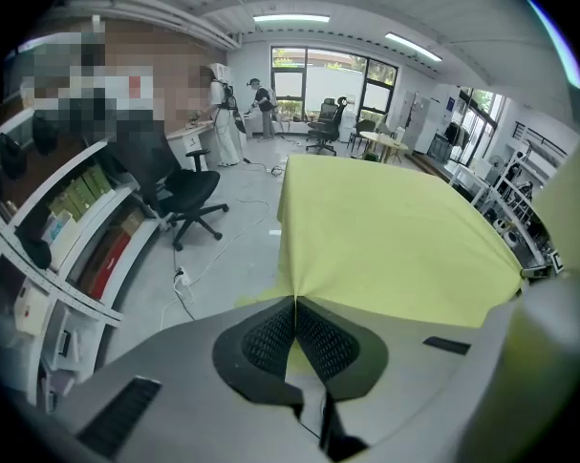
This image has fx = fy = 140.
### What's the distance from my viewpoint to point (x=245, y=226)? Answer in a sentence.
Measured from the camera, point (x=245, y=226) is 1.3 metres away.

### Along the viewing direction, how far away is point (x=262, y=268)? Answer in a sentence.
Point (x=262, y=268) is at a depth of 1.0 metres.

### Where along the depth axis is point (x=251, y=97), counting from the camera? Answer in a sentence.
From the viewpoint of this photo, point (x=251, y=97) is 2.9 metres away.

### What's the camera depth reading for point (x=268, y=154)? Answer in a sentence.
The distance from the camera to point (x=268, y=154) is 2.6 metres.

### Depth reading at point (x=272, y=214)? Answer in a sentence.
From where the picture was taken, point (x=272, y=214) is about 1.4 metres away.

